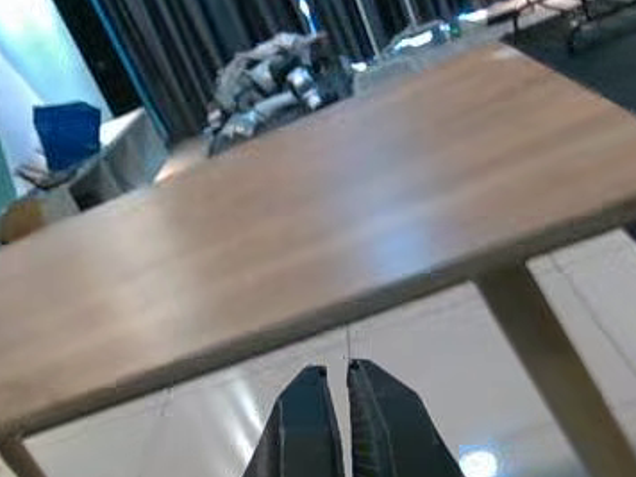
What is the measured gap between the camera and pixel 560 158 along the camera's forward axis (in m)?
0.50

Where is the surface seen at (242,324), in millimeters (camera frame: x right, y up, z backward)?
(-50, -56, -465)

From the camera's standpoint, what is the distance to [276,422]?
0.279ft

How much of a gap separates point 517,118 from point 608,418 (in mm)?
250

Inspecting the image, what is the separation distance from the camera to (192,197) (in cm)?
89.5

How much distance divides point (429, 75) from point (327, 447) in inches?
36.11

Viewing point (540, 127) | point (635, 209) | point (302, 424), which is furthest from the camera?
point (540, 127)

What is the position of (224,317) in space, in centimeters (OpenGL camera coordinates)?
(-6.4, -5.4, -48.8)

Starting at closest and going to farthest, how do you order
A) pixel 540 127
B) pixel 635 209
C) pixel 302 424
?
pixel 302 424 < pixel 635 209 < pixel 540 127

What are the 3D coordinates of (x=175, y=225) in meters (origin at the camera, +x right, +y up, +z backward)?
(-0.158, 0.013, -0.798)

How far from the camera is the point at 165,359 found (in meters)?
0.46

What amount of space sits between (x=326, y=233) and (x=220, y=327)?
129 millimetres

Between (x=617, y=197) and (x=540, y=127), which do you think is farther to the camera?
(x=540, y=127)

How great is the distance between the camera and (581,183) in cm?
44.8

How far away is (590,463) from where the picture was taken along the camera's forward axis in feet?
1.93

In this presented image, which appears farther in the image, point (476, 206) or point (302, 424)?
point (476, 206)

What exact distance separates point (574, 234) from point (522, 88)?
1.047 feet

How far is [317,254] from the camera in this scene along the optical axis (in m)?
0.53

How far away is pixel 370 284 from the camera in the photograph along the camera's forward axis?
0.44 m

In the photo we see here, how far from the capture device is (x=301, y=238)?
0.58 metres

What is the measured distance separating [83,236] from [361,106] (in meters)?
0.41

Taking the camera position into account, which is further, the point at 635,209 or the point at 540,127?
the point at 540,127

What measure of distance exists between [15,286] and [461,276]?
602mm
